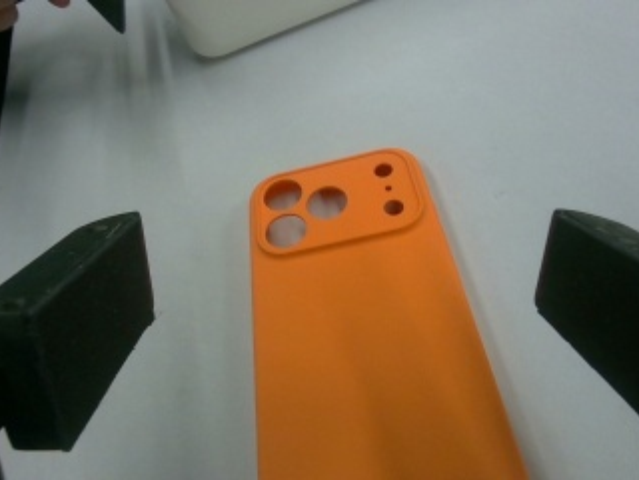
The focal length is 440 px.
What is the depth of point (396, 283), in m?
0.151
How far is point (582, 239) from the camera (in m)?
0.077
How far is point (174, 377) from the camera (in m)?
0.163
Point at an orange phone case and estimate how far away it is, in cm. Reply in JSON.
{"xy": [380, 401], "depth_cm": 13.1}
